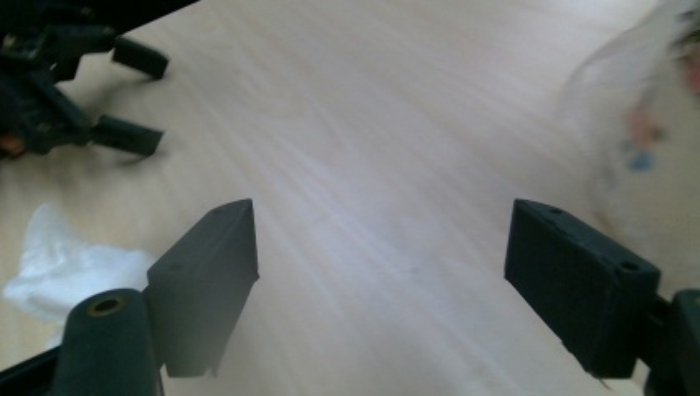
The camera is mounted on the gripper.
Please tell me whether the point at (223, 27) or the point at (501, 83) is farther from the camera.
The point at (223, 27)
Please tell me whether the point at (203, 200) or the point at (37, 268) is farther from the camera.
The point at (203, 200)
Depth to the point at (210, 93), please.
307 mm
What's the depth of the point at (525, 65) in this frame?
282 mm
Would you say the point at (266, 103) lies more than 200 mm from where the camera is? Reply YES or NO.
YES
